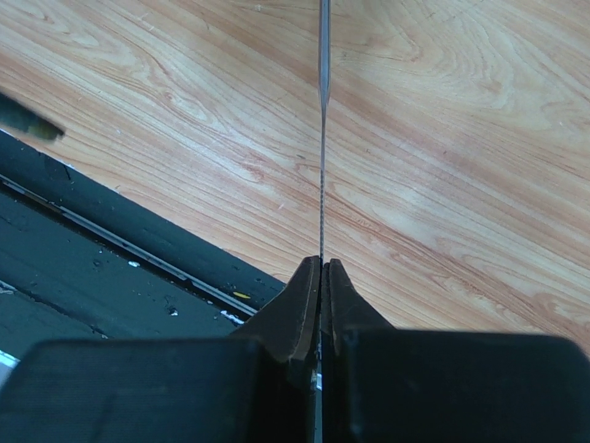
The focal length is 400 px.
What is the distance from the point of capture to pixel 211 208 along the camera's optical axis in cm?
26.7

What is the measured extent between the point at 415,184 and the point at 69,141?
0.748 feet

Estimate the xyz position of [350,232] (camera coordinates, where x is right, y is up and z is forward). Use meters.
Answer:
(0.036, -0.007, 0.256)

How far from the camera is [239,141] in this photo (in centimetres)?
25.3

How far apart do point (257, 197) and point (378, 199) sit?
3.09 inches

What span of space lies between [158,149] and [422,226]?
178 mm

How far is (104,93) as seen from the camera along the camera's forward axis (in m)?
0.259

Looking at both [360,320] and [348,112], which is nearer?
[360,320]

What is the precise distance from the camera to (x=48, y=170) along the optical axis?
29.5 cm

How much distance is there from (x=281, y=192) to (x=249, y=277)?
0.068 metres

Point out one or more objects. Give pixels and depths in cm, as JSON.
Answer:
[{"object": "knife", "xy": [322, 139], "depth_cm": 24.5}]

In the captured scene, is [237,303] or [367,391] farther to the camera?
[237,303]

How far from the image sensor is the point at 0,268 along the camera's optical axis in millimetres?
296

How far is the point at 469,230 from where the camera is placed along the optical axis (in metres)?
0.244

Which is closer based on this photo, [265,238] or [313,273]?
[313,273]

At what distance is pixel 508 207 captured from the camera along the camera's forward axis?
23.7cm

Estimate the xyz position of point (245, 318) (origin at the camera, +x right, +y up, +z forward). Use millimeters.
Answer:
(-35, -69, 285)

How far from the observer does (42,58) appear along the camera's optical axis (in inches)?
10.21
